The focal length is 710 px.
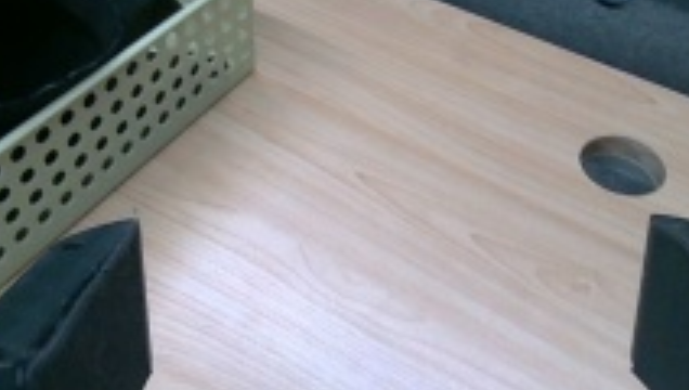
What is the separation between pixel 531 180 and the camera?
16.33 inches

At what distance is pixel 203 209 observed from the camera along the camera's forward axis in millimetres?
393

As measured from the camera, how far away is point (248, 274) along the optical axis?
0.365 meters

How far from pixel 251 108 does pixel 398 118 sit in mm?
92

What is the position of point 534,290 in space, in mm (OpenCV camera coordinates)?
(97, 49, 364)

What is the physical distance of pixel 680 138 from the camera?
44.1 cm

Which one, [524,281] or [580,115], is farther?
[580,115]

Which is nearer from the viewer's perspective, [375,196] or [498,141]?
[375,196]

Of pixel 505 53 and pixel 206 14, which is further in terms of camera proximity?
pixel 505 53

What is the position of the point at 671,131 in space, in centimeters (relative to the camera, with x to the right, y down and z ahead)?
(20.3, -3.9, 44.5)

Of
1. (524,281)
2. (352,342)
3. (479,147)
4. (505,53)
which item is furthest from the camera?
(505,53)

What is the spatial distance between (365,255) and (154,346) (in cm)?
11.7

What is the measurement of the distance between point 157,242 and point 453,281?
15.8 centimetres

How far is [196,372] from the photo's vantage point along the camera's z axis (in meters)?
0.328

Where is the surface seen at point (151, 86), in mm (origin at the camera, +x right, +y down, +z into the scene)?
(-104, -59, 380)

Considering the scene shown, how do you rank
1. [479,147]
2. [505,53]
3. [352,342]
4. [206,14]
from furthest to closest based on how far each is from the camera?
[505,53] > [479,147] > [206,14] > [352,342]

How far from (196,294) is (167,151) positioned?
105 mm

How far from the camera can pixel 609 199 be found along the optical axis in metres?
0.406

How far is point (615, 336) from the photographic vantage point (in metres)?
0.348

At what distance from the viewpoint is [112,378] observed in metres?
0.083

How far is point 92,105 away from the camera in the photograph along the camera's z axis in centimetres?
34.8

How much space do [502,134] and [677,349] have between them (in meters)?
0.356

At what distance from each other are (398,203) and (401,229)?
0.063 feet
